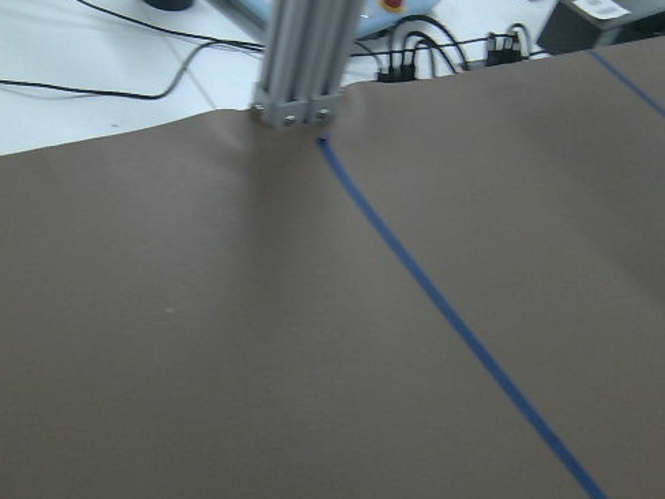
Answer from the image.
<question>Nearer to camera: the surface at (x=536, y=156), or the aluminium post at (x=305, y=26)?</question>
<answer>the aluminium post at (x=305, y=26)</answer>
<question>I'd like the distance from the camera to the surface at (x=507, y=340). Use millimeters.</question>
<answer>~427 mm</answer>
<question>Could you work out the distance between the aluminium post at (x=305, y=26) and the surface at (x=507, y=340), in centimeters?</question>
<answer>~26 cm</answer>
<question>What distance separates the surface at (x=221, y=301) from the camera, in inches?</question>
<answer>~15 in</answer>
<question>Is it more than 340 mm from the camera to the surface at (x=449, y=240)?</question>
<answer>yes</answer>
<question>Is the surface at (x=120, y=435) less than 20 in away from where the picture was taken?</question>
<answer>yes</answer>
